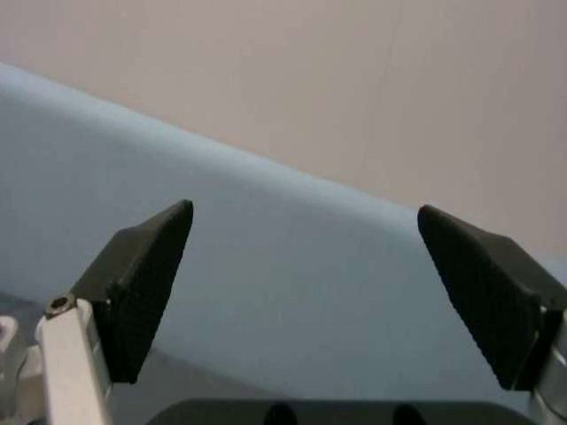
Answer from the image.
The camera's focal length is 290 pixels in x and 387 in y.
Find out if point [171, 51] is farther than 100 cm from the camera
no

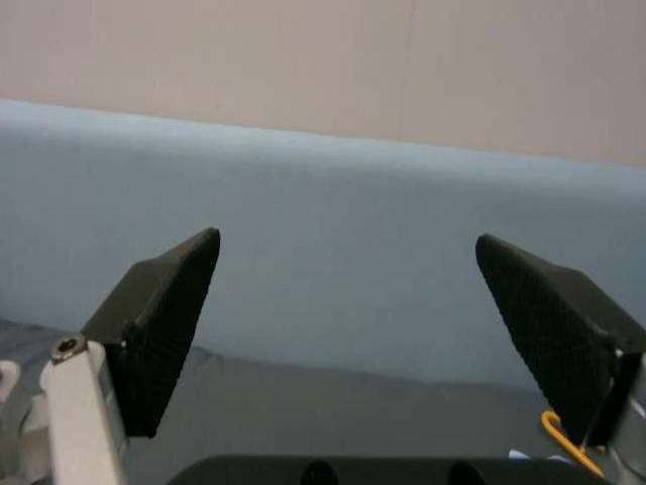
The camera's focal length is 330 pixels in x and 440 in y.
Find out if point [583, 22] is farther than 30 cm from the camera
yes

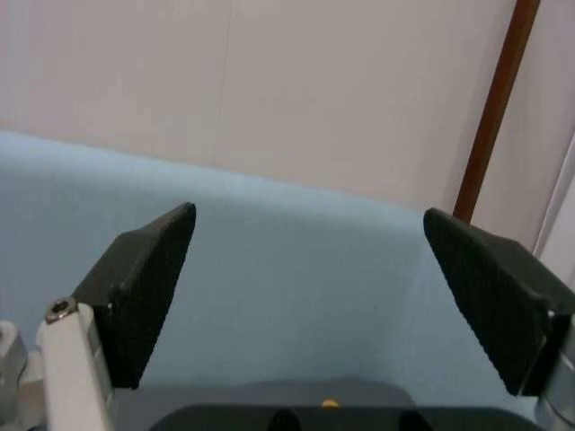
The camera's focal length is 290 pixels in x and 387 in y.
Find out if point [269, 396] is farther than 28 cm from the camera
yes

